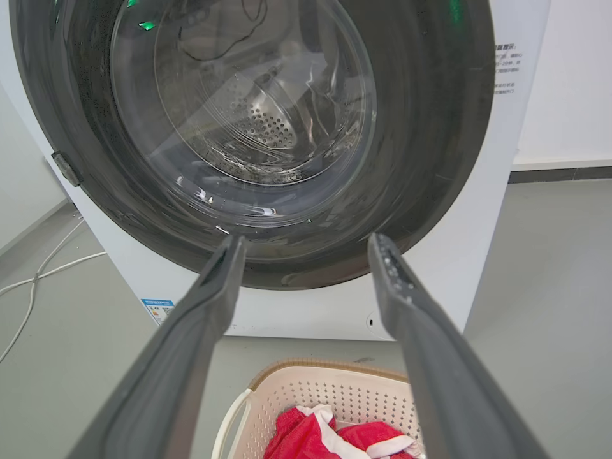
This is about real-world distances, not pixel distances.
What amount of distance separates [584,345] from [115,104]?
2.810 ft

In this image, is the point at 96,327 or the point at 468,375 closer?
the point at 468,375

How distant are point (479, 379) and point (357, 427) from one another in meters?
0.500

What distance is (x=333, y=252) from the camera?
1.387 feet

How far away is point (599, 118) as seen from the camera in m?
0.850

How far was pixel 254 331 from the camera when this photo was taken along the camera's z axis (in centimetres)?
64.1

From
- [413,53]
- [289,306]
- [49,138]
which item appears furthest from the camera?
[289,306]

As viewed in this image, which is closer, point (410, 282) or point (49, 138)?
point (410, 282)

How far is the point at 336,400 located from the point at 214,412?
0.240 metres

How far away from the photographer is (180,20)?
33.0cm

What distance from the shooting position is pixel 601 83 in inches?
31.37

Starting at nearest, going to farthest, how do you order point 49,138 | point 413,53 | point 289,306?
point 413,53 < point 49,138 < point 289,306

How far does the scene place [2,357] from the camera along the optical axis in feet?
2.433

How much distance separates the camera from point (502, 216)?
0.896 metres

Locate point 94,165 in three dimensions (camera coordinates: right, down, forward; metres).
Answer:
(-0.274, -0.083, 0.392)

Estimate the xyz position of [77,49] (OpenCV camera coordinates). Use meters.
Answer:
(-0.242, -0.191, 0.313)

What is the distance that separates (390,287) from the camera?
8.9cm

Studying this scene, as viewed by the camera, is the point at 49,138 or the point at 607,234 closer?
the point at 49,138

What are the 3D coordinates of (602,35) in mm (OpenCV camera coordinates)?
(730, -478, 728)

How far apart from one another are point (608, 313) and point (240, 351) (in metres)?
0.756

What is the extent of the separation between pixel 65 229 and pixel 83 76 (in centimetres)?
114.8

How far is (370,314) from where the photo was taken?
0.557 m

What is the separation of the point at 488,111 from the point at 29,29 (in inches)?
17.93
